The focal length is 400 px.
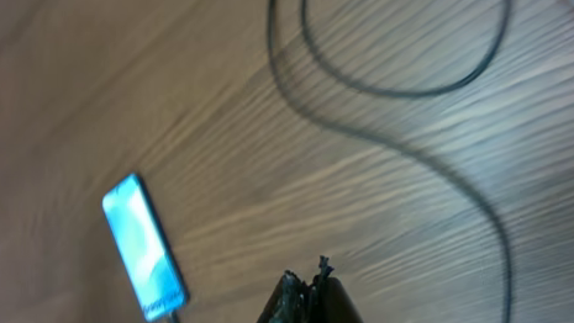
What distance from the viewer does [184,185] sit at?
44.2 cm

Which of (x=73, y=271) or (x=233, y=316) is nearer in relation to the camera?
(x=233, y=316)

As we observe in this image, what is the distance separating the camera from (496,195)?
0.277 meters

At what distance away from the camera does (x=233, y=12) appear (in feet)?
1.288

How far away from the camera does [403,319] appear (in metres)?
0.321

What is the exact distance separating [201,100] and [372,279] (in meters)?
0.243

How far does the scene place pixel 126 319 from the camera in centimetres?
51.0

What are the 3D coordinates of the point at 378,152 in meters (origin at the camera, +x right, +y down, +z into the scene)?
(0.075, -0.008, 0.323)

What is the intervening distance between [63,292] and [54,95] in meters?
0.271

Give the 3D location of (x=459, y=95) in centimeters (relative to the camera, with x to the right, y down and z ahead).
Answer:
(12.8, -4.9, 28.6)

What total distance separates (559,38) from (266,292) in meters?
0.323

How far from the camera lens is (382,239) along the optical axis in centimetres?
32.6

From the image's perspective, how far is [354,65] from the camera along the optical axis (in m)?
0.328

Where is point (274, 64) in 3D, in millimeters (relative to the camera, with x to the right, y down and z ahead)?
(-11, -90, 370)

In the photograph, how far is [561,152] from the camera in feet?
0.831

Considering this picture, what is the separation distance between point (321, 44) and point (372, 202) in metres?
0.142

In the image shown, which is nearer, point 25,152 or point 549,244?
point 549,244

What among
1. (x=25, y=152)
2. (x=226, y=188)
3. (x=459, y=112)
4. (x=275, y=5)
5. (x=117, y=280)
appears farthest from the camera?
(x=25, y=152)

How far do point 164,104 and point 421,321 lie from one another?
0.336 meters

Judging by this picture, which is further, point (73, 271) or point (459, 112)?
point (73, 271)

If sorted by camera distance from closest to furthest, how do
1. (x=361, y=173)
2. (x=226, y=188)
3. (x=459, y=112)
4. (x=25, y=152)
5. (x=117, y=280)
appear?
(x=459, y=112), (x=361, y=173), (x=226, y=188), (x=117, y=280), (x=25, y=152)

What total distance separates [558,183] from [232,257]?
295mm

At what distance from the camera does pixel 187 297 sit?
1.476ft
